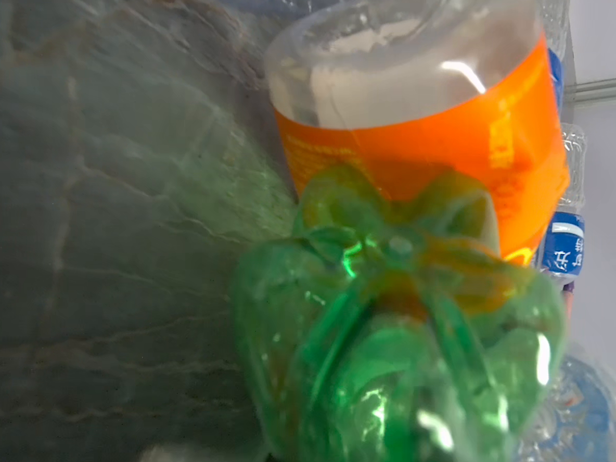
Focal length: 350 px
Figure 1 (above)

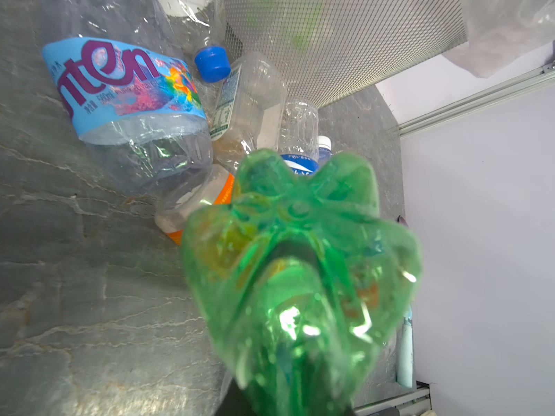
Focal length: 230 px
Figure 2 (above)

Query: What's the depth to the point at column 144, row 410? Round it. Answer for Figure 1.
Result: 10 centimetres
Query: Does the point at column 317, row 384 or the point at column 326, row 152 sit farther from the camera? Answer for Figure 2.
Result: the point at column 326, row 152
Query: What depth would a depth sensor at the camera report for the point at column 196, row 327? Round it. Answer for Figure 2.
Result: 20 centimetres
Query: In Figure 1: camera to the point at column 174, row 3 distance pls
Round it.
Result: 9 centimetres
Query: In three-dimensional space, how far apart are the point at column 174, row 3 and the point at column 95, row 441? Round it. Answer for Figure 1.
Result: 10 centimetres
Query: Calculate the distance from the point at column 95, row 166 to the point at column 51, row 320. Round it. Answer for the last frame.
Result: 10 centimetres
